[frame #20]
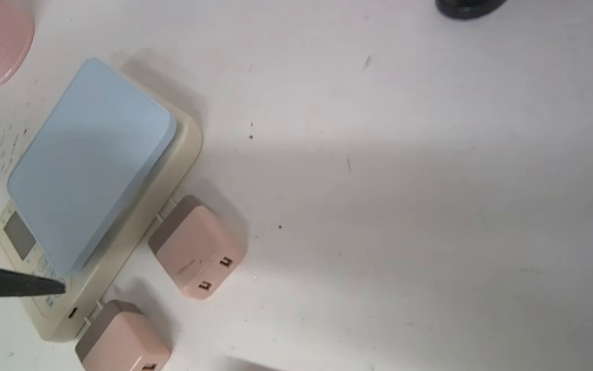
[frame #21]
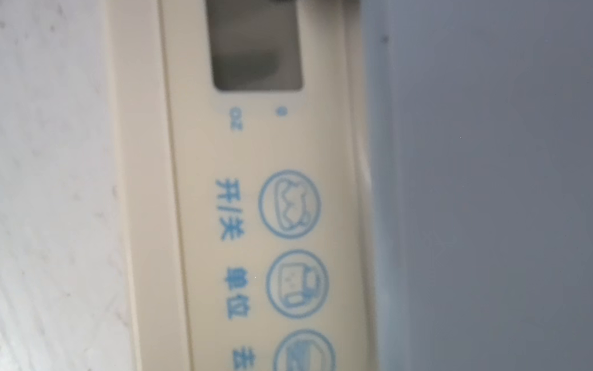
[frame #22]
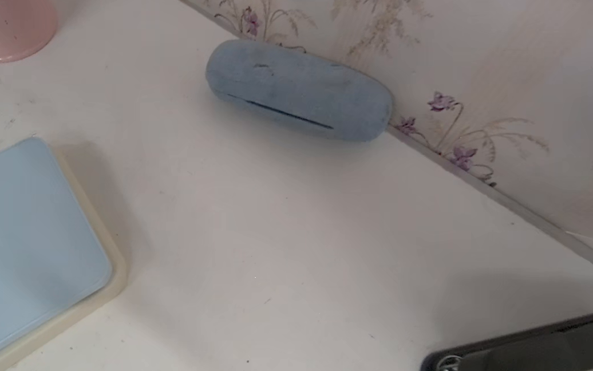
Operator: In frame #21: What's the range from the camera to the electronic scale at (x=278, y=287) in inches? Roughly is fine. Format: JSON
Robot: {"answer_in": 3}
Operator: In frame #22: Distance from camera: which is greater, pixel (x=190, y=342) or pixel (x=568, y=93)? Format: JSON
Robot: {"answer": "pixel (x=568, y=93)"}
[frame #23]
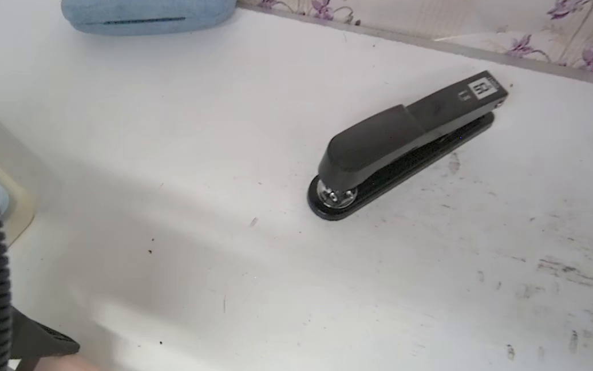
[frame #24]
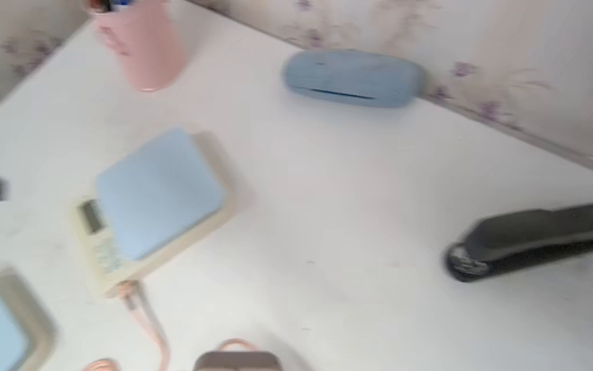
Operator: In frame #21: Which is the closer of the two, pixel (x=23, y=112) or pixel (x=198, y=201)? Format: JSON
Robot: {"answer": "pixel (x=198, y=201)"}
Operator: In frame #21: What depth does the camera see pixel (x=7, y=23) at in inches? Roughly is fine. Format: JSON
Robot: {"answer_in": 4}
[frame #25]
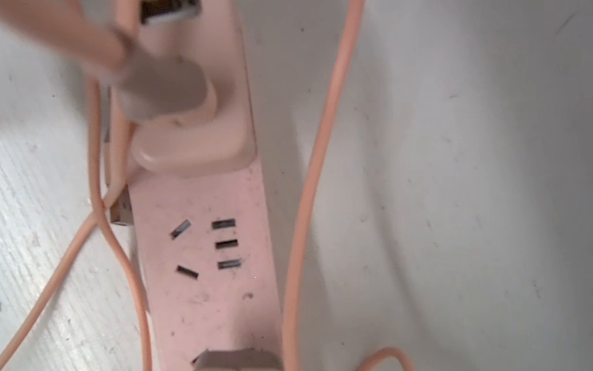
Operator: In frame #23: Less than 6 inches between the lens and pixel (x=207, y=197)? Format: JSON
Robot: {"answer": false}
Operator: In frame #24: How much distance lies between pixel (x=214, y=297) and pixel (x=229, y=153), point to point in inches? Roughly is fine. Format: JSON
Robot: {"answer_in": 7}
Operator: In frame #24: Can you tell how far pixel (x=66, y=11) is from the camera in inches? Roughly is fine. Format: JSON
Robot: {"answer_in": 27}
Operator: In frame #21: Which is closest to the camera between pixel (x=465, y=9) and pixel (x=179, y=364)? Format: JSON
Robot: {"answer": "pixel (x=179, y=364)"}
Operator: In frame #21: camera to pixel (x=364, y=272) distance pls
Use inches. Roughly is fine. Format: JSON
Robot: {"answer_in": 3}
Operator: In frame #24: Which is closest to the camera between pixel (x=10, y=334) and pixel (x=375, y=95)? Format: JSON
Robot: {"answer": "pixel (x=10, y=334)"}
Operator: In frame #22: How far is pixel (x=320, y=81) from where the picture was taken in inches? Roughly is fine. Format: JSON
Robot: {"answer_in": 13}
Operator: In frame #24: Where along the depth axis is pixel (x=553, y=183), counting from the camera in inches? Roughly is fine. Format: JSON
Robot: {"answer_in": 17}
